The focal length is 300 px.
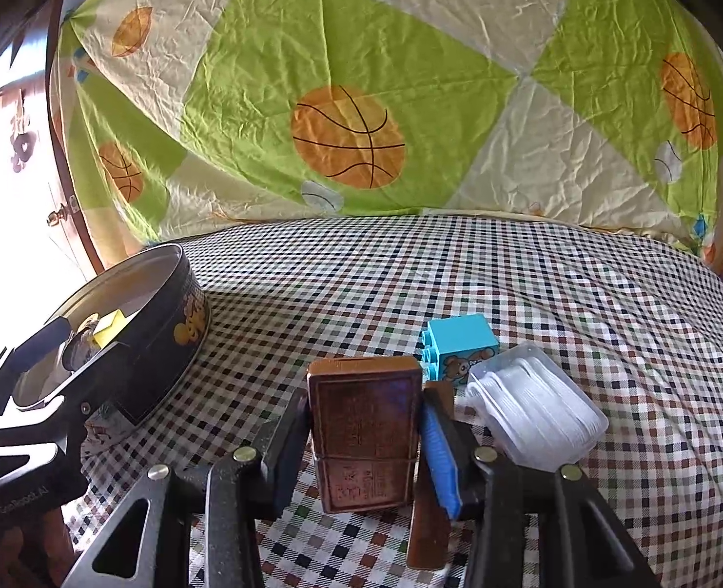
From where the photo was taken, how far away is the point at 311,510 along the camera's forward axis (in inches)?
4.67

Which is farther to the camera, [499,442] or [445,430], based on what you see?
[499,442]

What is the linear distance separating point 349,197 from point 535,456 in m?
0.405

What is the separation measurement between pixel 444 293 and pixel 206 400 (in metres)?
0.216

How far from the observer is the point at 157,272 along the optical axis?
335mm

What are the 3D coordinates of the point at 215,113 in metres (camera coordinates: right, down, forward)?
(-0.227, -0.289, 0.369)

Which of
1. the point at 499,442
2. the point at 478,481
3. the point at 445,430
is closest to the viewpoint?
the point at 478,481

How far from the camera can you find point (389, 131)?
0.349 meters

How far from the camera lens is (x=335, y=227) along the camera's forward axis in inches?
16.80

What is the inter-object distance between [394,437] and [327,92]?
39.8 cm

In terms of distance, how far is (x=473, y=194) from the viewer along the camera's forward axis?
0.377 m

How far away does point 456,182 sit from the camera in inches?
14.66

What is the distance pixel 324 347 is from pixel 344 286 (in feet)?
0.283

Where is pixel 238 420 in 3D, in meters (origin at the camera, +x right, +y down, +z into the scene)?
(-0.082, 0.082, 0.172)

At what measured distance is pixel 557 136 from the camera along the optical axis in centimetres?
28.6

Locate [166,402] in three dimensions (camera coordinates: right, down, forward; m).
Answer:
(-0.154, 0.082, 0.188)

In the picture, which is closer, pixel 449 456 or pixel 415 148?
pixel 449 456

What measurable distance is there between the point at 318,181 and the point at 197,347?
29.7 centimetres

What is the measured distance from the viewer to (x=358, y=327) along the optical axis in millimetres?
237

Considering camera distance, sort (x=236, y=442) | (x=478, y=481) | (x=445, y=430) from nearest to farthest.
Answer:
(x=478, y=481) < (x=445, y=430) < (x=236, y=442)

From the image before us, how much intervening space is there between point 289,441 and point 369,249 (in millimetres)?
292

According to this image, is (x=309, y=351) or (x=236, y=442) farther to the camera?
(x=309, y=351)

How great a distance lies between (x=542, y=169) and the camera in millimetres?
320
